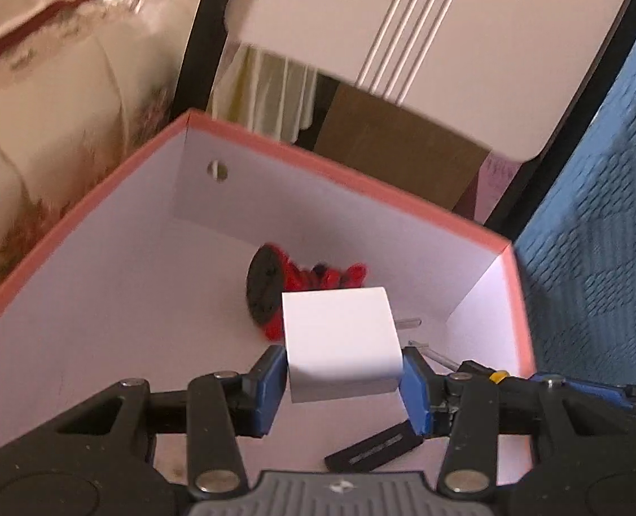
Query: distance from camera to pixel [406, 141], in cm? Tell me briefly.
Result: Somewhere near 99.8 centimeters.
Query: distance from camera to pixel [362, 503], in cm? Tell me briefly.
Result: Somewhere near 5.5 centimeters.
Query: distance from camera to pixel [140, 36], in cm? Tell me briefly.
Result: Somewhere near 31.8 centimeters.
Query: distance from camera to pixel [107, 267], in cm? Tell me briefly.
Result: Somewhere near 28.7 centimeters.
